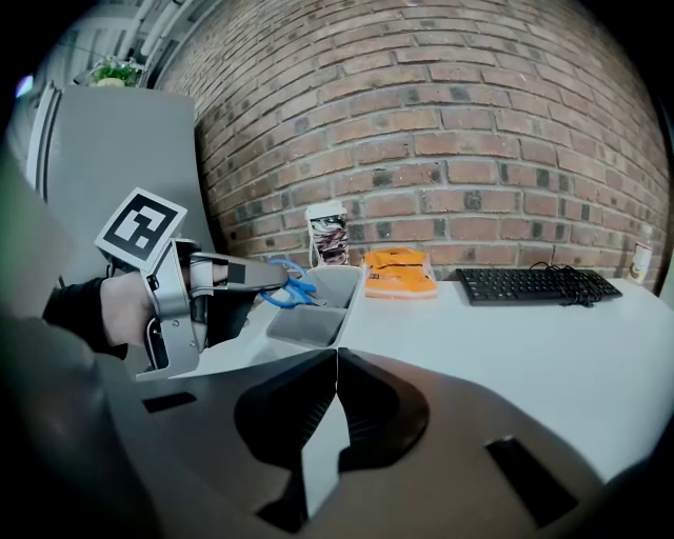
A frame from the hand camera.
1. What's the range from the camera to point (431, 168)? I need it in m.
0.261 m, roughly.
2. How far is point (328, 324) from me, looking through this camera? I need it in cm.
Depth: 18.6 cm.
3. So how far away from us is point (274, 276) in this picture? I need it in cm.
Roughly 17.7 cm from the viewpoint.
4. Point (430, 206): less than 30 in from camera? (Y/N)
Y
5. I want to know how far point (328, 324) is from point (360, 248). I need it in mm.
roughly 239 mm
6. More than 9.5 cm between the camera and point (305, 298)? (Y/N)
Y
